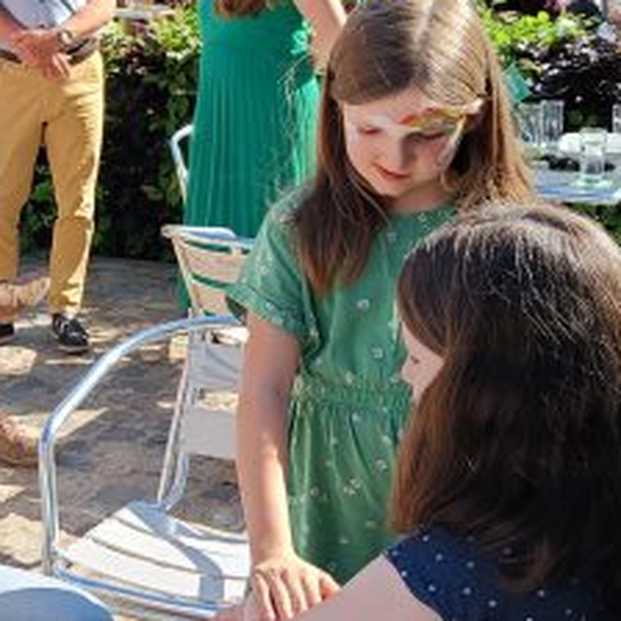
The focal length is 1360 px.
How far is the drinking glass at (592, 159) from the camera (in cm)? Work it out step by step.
Edge pixels: (593, 128), (591, 183)
Real size ≈ 17.9 cm
Apparent size = √((593 − 591)² + (183 − 128)²) = 55 px
Distance = focal length × real size / apparent size = 1360 × 17.9 / 55 = 442.6 cm
